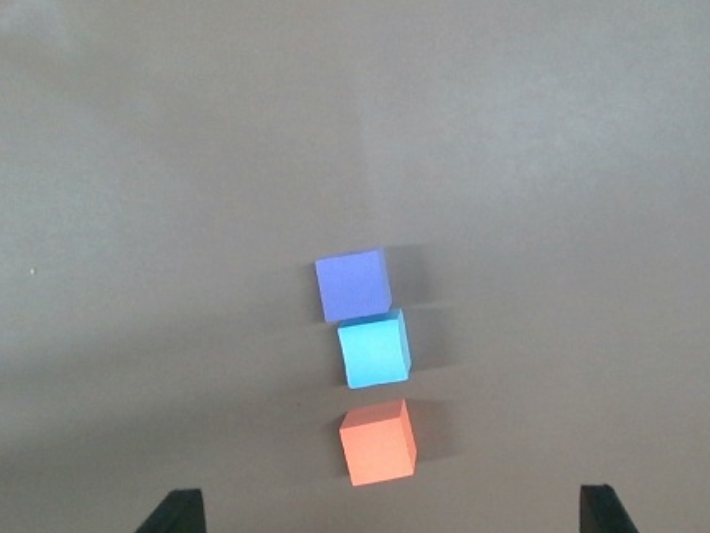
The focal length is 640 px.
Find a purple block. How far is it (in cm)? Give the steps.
Location: (353, 279)
Edge pixels: (319, 291), (387, 280)
Apparent size = √((387 - 319)² + (291 - 280)²) = 69 px
Real size ≈ 6.6 cm
Distance = focal length × real size / apparent size = 640 × 6.6 / 69 = 61.2 cm
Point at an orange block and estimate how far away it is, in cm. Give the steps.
Location: (377, 443)
Edge pixels: (370, 405), (386, 479)
Apparent size = √((386 - 370)² + (479 - 405)²) = 76 px
Real size ≈ 7.6 cm
Distance = focal length × real size / apparent size = 640 × 7.6 / 76 = 64.0 cm
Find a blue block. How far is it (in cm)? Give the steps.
Location: (374, 345)
Edge pixels: (369, 316), (381, 382)
Apparent size = √((381 - 369)² + (382 - 316)²) = 67 px
Real size ≈ 6.5 cm
Distance = focal length × real size / apparent size = 640 × 6.5 / 67 = 62.1 cm
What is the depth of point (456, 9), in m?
0.628
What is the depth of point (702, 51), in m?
0.628
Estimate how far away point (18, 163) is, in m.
0.658
